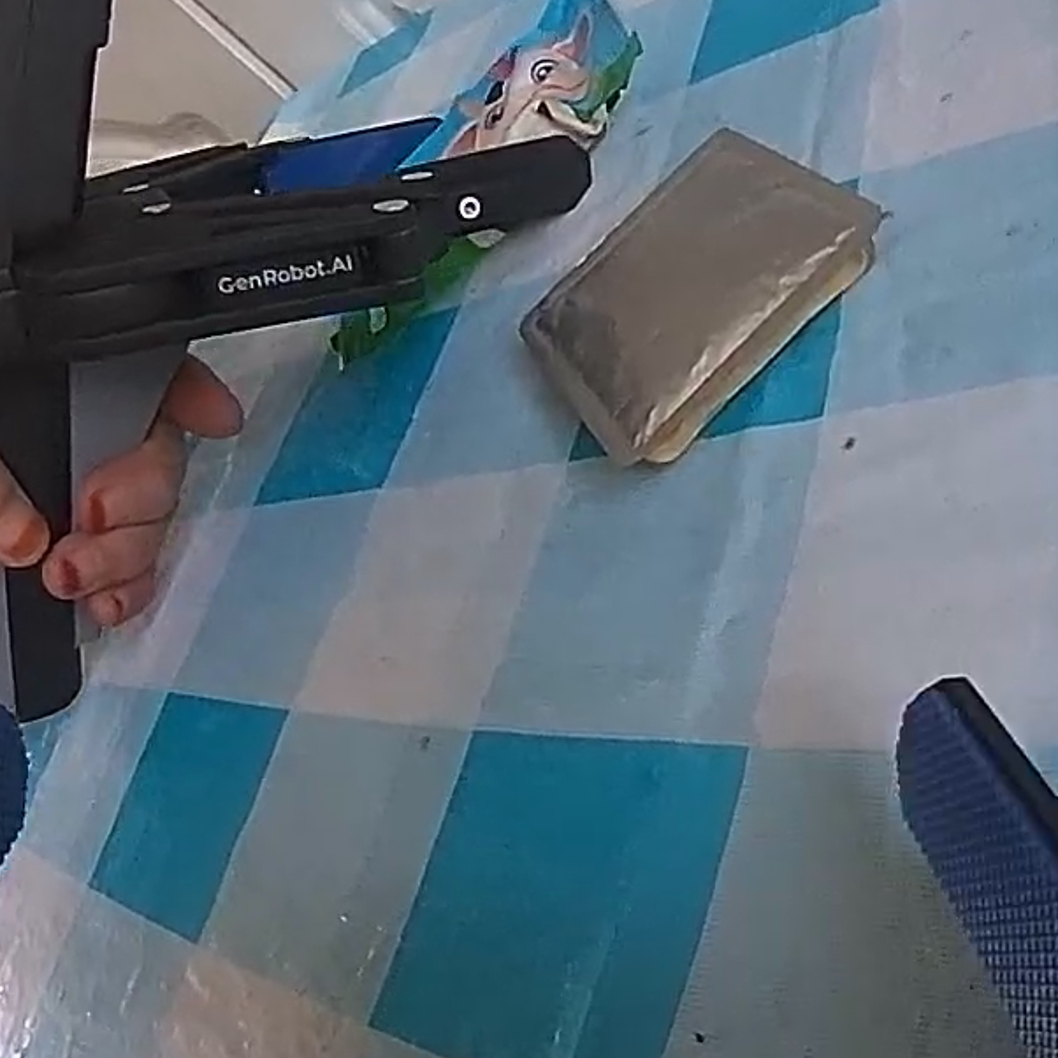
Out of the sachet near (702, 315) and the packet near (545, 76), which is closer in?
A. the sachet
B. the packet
A
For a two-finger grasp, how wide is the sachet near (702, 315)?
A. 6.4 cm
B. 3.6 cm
A
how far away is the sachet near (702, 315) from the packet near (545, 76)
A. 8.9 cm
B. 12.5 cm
B
